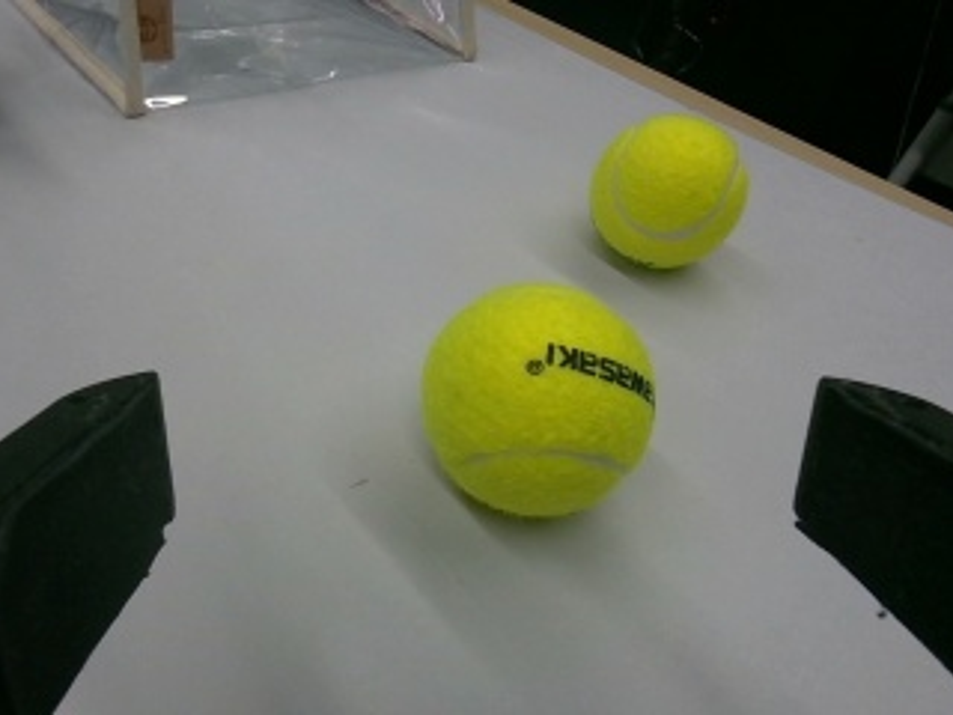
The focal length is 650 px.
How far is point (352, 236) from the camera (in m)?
0.293
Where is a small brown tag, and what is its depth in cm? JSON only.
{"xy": [150, 52], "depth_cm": 33.0}
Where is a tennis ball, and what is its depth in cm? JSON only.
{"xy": [537, 385], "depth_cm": 16.0}
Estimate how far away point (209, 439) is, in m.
0.205
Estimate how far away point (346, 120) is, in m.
0.375
